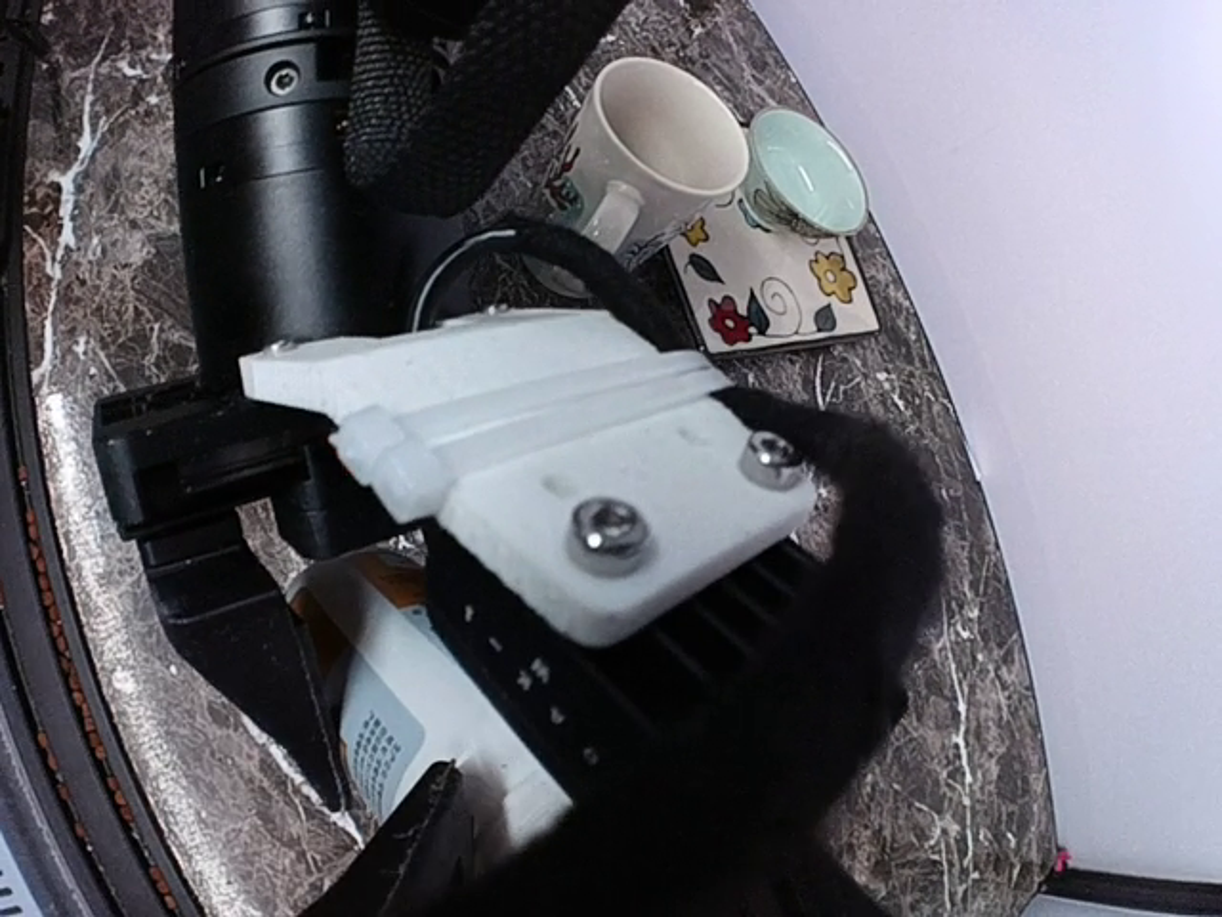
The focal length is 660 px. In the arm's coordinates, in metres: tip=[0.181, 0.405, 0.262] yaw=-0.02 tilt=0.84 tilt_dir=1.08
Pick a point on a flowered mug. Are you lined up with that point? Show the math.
Flowered mug: at (650, 138)
Spot straight below the gripper: (377, 682)
Offset right in the picture ~ 0.108 m
Offset up in the picture ~ 0.293 m
Picture right, in the arm's axes = (cos(yaw), sin(yaw)) = (cos(-0.02), sin(-0.02)) = (1.000, -0.020)
Picture up, in the arm's axes = (-sin(yaw), cos(yaw)) = (0.020, 1.000)
Move = offset right * picture right + offset up * picture up = 0.108 * (1.000, -0.020) + 0.293 * (0.020, 1.000) = (0.114, 0.291) m
Target = tip + move = (0.181, 0.405) + (0.114, 0.291) = (0.295, 0.696) m
Length of the move = sqrt(0.114**2 + 0.291**2) = 0.313 m
Lined up (within 0.02 m)? 0.313 >= 0.02, so no
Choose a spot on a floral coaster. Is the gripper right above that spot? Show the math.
Floral coaster: at (764, 297)
Spot straight below the gripper: (377, 682)
Offset right in the picture ~ 0.260 m
Offset up in the picture ~ 0.273 m
Picture right, in the arm's axes = (cos(yaw), sin(yaw)) = (cos(-0.02), sin(-0.02)) = (1.000, -0.020)
Picture up, in the arm's axes = (-sin(yaw), cos(yaw)) = (0.020, 1.000)
Move = offset right * picture right + offset up * picture up = 0.260 * (1.000, -0.020) + 0.273 * (0.020, 1.000) = (0.265, 0.268) m
Target = tip + move = (0.181, 0.405) + (0.265, 0.268) = (0.446, 0.673) m
Length of the move = sqrt(0.265**2 + 0.268**2) = 0.377 m
Lined up (within 0.02 m)? 0.377 >= 0.02, so no
